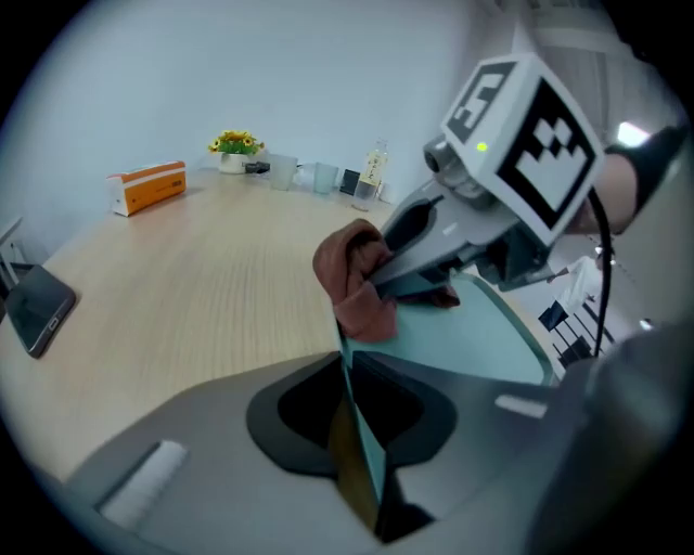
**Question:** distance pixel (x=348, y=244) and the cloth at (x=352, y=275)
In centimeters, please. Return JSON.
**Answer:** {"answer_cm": 2.7}

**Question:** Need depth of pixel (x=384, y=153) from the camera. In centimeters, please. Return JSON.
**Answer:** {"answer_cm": 38.8}

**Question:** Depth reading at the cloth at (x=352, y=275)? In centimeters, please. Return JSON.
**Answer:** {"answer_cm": 13.5}

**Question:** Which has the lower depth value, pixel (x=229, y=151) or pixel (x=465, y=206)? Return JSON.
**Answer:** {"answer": "pixel (x=465, y=206)"}

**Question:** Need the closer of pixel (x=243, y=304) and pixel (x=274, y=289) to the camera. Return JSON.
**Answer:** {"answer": "pixel (x=243, y=304)"}

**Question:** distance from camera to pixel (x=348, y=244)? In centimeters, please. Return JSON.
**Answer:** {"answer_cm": 13.8}

